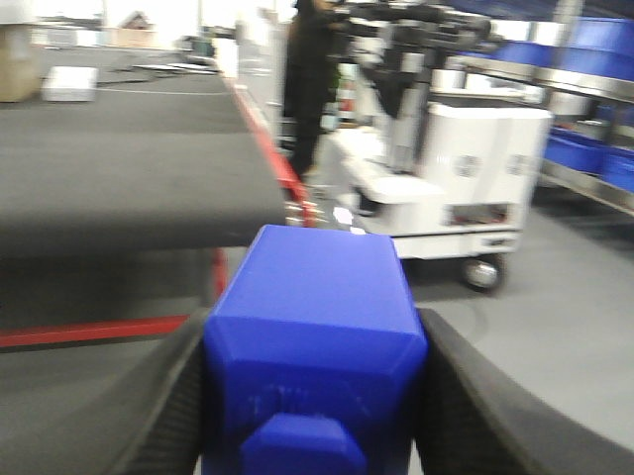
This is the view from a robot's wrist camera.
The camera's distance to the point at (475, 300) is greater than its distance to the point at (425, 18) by 60cm.
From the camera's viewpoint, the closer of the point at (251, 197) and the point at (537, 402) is the point at (537, 402).
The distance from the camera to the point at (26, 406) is 136cm.
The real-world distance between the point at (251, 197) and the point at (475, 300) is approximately 155cm.
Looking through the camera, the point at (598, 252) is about 283cm away.
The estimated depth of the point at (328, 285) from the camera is 11cm.
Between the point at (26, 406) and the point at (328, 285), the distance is 157cm.
